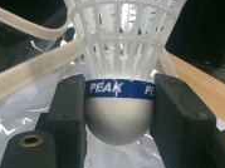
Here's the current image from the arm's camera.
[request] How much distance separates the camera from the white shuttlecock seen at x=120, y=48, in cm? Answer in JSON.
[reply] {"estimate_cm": 10.1}
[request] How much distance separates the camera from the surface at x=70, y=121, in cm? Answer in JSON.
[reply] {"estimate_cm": 7.5}
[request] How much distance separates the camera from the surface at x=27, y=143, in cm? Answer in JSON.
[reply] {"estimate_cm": 7.2}
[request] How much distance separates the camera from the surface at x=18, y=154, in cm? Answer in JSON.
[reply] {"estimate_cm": 6.6}
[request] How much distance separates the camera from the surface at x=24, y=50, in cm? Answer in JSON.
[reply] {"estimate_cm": 29.0}
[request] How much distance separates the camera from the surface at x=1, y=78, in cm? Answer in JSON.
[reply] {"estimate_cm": 11.6}
